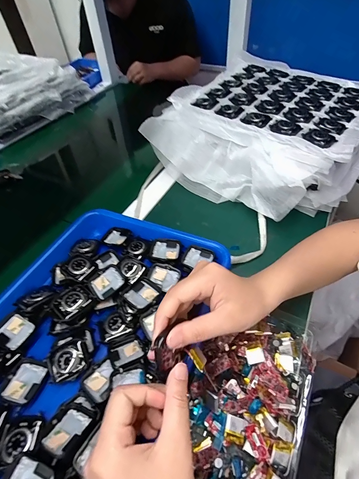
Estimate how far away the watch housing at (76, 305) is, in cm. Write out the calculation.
Edges: (52, 318), (91, 294)
True size ≈ 5.4 cm
Size in the image = √((91 - 52)² + (318 - 294)²) = 46 px
Focal length ≈ 280 px
Depth = focal length × true size / size in the image = 280 × 5.4 / 46 = 32.9 cm
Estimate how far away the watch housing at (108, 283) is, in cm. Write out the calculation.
Edges: (92, 294), (121, 273)
True size ≈ 4.6 cm
Size in the image = √((121 - 92)² + (294 - 273)²) = 36 px
Depth = focal length × true size / size in the image = 280 × 4.6 / 36 = 35.8 cm
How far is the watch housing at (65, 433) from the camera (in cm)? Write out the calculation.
Edges: (89, 402), (47, 459)
True size ≈ 6.6 cm
Size in the image = √((89 - 47)² + (459 - 402)²) = 71 px
Depth = focal length × true size / size in the image = 280 × 6.6 / 71 = 26.0 cm
